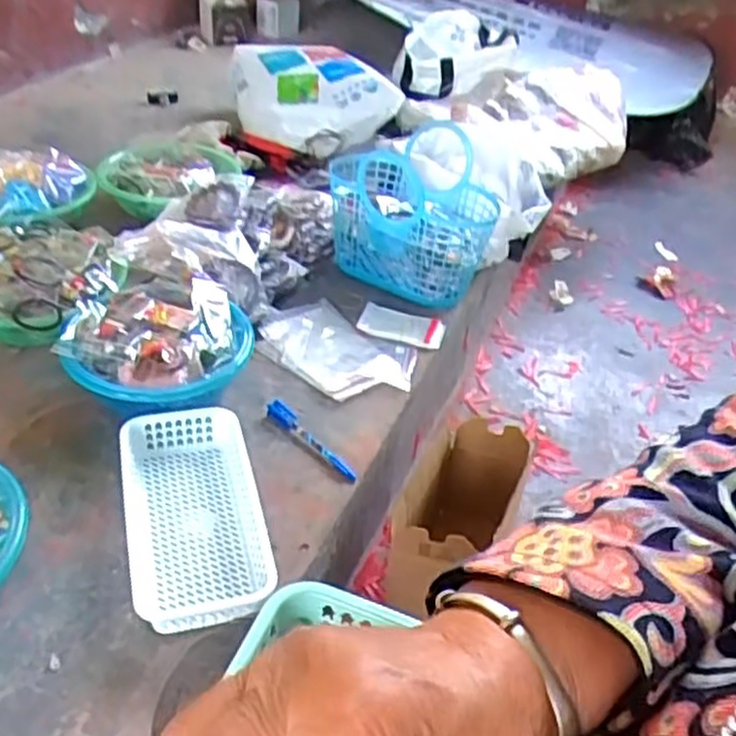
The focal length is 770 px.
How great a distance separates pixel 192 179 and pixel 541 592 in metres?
1.23

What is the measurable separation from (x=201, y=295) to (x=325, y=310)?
0.23 metres

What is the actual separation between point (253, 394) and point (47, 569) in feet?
1.10

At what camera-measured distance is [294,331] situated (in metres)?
1.12

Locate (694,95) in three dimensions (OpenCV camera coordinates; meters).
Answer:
(0.919, -0.766, 2.157)

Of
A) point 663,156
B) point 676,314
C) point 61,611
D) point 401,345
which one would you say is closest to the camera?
point 61,611

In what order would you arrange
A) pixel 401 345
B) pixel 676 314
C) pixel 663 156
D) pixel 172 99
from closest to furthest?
pixel 401 345
pixel 676 314
pixel 172 99
pixel 663 156

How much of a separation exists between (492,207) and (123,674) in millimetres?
848

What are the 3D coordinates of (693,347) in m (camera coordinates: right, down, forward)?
(0.650, -0.042, 1.530)

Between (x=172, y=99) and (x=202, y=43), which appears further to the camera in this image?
(x=202, y=43)

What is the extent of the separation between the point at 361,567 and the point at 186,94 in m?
1.50

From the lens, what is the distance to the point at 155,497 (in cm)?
86.7

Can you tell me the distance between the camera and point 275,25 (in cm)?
268.2

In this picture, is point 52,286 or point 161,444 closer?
point 161,444

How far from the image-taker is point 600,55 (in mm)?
2308

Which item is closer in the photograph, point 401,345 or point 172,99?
point 401,345

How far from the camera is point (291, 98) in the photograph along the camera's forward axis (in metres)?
1.75

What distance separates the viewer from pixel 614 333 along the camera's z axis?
156.3 centimetres

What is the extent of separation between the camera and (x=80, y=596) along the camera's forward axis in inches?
29.33

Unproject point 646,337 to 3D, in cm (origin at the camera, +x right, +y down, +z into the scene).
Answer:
(56.4, -6.2, 155.3)

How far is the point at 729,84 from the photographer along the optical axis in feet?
8.35

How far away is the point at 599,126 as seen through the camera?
5.804 ft

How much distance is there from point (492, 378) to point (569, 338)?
0.752 feet
